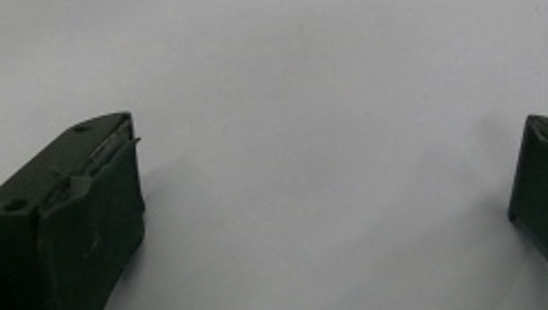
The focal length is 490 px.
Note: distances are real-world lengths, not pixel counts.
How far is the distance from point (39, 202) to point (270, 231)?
0.169 ft

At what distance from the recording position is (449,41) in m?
0.126

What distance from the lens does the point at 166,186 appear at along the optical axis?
0.110 metres

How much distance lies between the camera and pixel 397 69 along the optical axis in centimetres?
12.3

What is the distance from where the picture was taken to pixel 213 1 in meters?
0.134

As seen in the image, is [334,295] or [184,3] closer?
[334,295]

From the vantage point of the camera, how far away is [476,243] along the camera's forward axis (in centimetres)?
10.2

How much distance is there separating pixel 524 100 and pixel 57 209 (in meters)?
0.106

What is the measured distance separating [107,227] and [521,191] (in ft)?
0.245

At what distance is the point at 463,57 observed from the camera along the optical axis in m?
0.124

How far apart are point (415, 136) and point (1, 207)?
0.085m

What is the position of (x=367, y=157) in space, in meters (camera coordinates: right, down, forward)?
(0.022, 0.000, 0.112)

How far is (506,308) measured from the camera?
0.316 feet

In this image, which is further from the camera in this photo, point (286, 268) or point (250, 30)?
point (250, 30)

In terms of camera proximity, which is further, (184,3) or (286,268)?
(184,3)

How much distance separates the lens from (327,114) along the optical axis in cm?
11.7

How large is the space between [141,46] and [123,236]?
5.8cm

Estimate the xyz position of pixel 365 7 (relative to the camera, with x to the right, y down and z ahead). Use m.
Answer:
(0.025, -0.040, 0.132)

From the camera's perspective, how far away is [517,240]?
0.336ft

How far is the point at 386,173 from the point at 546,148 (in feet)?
0.114

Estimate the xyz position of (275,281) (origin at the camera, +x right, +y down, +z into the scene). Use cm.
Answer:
(0.0, 2.6, 10.0)
